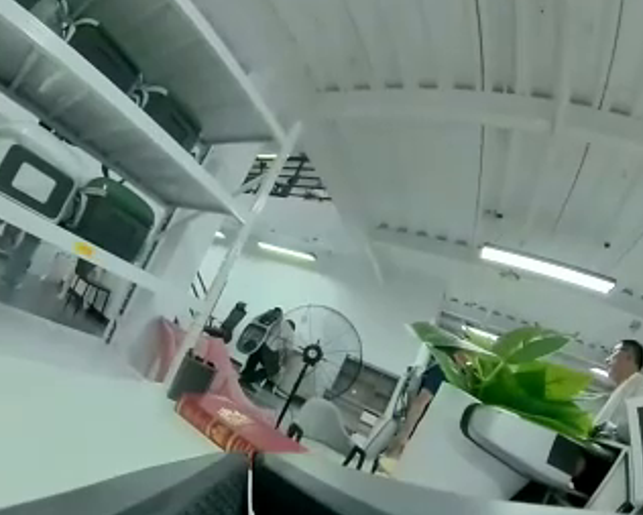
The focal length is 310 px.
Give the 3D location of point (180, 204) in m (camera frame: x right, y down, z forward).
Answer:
(-0.721, -0.292, 1.490)

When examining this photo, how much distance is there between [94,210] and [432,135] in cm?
245.5

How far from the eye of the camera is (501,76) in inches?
69.54

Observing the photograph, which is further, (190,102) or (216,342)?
(216,342)

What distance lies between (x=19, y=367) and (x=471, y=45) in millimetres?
2434

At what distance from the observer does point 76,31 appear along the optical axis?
64.1 centimetres

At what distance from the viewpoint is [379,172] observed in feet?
10.471

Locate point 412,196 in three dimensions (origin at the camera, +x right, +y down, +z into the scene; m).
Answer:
(0.964, -0.649, 3.337)

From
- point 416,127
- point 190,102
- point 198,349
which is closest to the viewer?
point 190,102

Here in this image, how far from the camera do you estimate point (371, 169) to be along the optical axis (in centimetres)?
321.4

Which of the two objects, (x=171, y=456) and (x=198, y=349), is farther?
(x=198, y=349)

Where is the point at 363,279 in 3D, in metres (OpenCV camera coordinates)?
(0.696, 0.363, 5.198)

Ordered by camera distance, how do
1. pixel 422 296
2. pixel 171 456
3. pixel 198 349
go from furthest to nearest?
pixel 422 296 → pixel 198 349 → pixel 171 456

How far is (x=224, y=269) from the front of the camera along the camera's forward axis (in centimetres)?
126.9

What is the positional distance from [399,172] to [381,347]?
108.58 inches

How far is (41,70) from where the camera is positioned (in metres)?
0.627

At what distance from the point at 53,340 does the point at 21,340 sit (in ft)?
0.725

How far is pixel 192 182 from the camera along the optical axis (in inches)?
45.27

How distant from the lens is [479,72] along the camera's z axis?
181.7 centimetres

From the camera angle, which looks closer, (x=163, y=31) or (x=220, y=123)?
(x=163, y=31)

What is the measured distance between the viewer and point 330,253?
5531 millimetres

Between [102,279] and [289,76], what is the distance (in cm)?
320.7

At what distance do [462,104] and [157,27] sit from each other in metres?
1.816
